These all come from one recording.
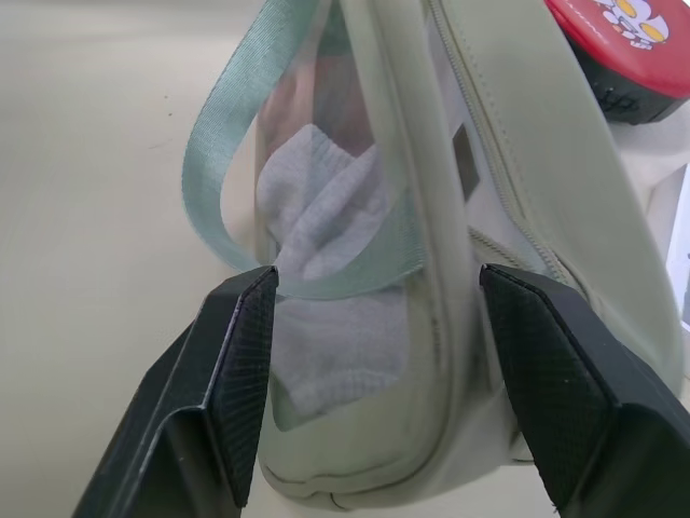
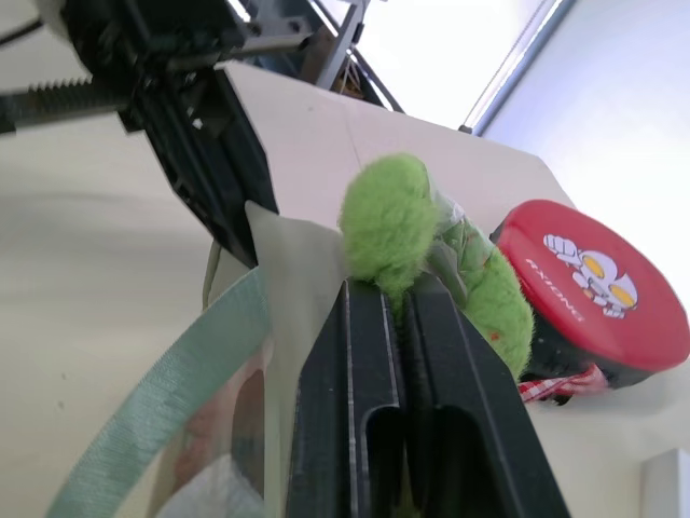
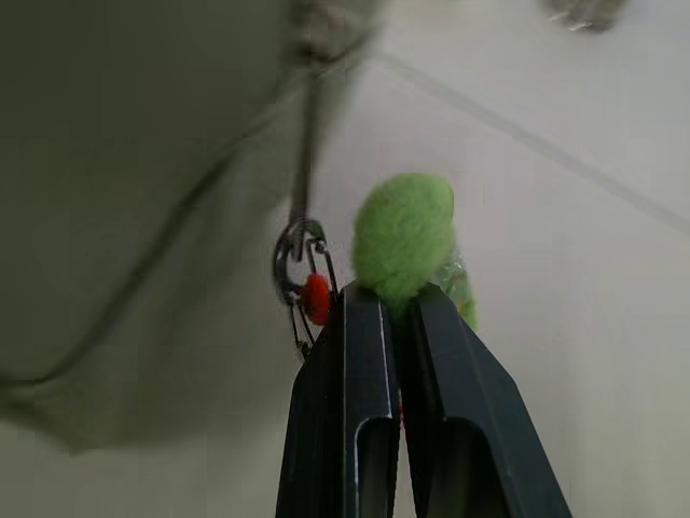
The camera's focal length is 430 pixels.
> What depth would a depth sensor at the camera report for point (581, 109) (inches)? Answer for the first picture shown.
5.0 in
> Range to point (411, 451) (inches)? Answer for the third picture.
2.7 in
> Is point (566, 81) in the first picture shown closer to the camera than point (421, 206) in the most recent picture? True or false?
False
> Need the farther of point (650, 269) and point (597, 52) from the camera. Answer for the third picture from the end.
Point (597, 52)
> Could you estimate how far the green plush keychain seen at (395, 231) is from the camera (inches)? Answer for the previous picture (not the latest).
3.2 in
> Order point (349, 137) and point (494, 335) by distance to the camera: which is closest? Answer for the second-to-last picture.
Point (494, 335)
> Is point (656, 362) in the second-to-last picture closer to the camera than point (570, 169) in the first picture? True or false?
False
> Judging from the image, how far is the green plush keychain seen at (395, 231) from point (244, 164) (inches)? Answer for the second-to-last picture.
3.4 in
